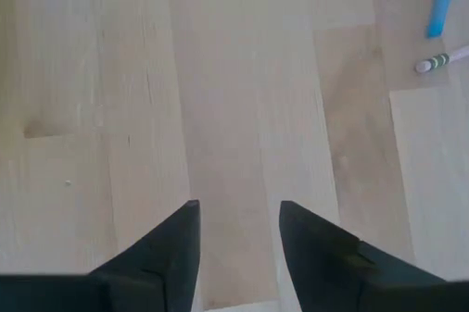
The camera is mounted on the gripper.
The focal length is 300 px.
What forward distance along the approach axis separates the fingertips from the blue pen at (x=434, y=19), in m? 0.142 metres.
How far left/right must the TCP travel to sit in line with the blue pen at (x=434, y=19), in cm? Right 15.1 centimetres.
